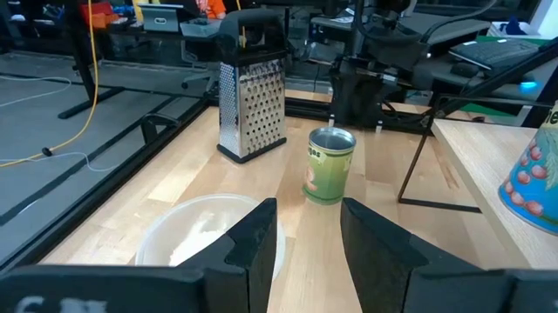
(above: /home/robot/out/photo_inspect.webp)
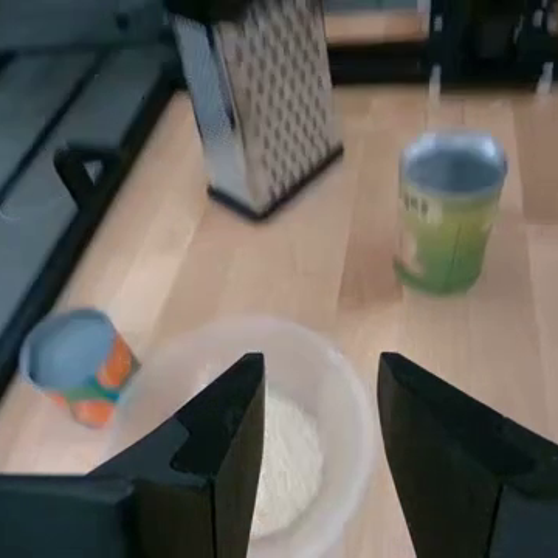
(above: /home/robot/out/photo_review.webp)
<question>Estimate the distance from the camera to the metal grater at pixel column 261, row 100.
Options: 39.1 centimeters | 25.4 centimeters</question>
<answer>39.1 centimeters</answer>
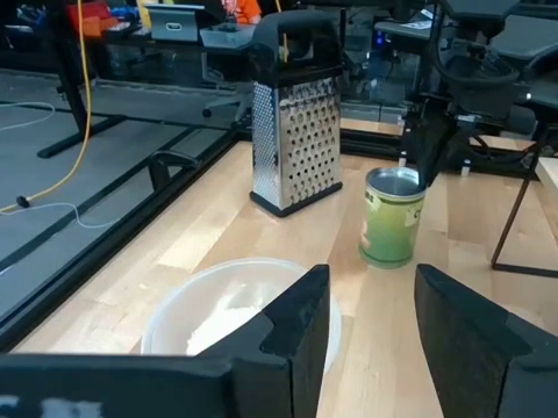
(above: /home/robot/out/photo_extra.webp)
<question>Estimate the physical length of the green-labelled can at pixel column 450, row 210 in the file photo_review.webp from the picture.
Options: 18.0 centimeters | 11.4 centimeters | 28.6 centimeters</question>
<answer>11.4 centimeters</answer>
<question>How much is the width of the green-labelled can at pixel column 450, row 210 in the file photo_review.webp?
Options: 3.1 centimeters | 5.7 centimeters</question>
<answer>5.7 centimeters</answer>
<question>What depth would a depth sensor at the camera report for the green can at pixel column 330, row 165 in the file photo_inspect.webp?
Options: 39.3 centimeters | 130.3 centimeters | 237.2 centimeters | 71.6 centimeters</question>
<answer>39.3 centimeters</answer>
